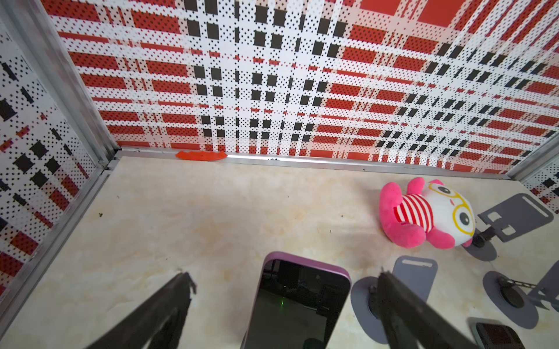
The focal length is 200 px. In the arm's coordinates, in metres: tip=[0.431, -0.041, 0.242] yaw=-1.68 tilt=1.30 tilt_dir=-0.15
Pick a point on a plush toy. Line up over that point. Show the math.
Plush toy: at (429, 215)
Spot straight below the gripper: (262, 338)
Gap right in the picture ≈ 0.305 m
Gap up in the picture ≈ 0.183 m
Picture right, in the arm's axes = (cos(yaw), sin(yaw)) = (cos(-1.68), sin(-1.68)) = (-0.109, -0.994)
Picture up, in the arm's axes = (-sin(yaw), cos(yaw)) = (0.994, -0.109)
Move = gap right · picture right + gap up · picture up = 0.305 · (-0.109, -0.994) + 0.183 · (0.994, -0.109) = (0.149, -0.323) m
Target = tip + move = (0.431, -0.041) + (0.149, -0.323) = (0.580, -0.364) m
Distance to move = √(0.149² + (-0.323)²) = 0.356 m
Lined up before the move (within 0.02 m)? 0.356 ≥ 0.02, so no
